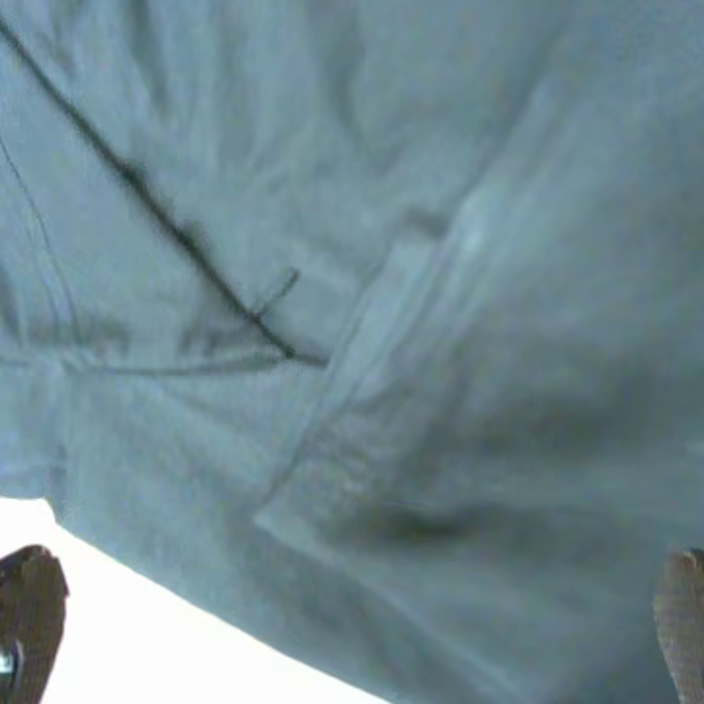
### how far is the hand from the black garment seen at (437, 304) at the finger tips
About 12.3 cm.

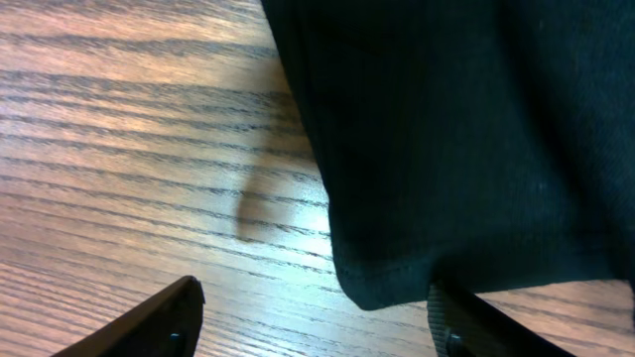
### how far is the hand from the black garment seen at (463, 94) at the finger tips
About 6.9 cm.

